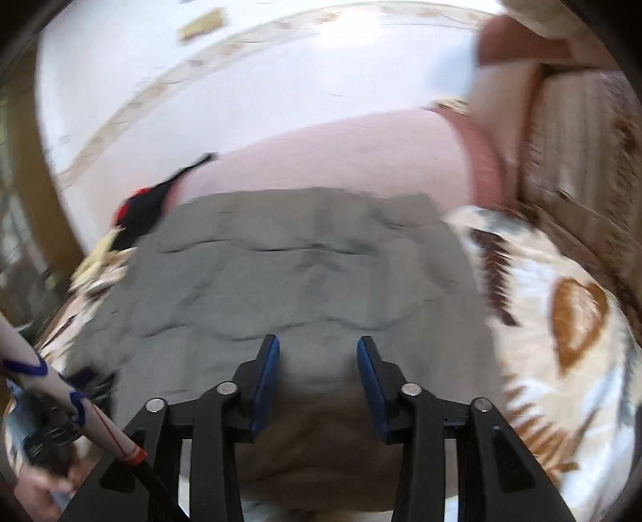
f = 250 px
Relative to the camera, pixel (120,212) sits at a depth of 0.722 meters.
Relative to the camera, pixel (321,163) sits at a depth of 0.430 meters.
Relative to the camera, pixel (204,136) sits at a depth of 0.657 meters.
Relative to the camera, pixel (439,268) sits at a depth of 0.171 meters.
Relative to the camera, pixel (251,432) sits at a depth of 0.063 meters.
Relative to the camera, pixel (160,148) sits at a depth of 0.677 meters.
